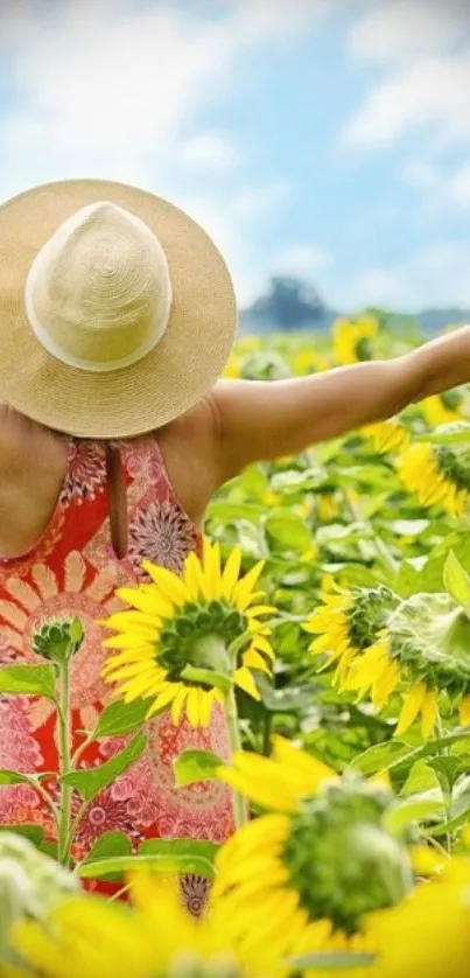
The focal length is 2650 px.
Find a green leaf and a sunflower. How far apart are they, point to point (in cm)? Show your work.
Green leaf: at (158, 859), depth ≈ 225.8 cm
Sunflower: at (306, 857), depth ≈ 190.5 cm
Offset across the image ≈ 12.7 cm
Depth offset = 225.8 - 190.5 = 35.3 cm
Straight-line distance = √(offset across the image² + depth offset²) = √(12.7² + 35.3²) = 37.5 cm
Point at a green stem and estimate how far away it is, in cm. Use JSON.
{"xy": [64, 760], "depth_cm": 279.5}
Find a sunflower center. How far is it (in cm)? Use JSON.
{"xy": [346, 856], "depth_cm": 187.4}
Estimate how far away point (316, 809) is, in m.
1.91
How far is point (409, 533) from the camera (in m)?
4.99
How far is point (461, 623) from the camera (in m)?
2.54
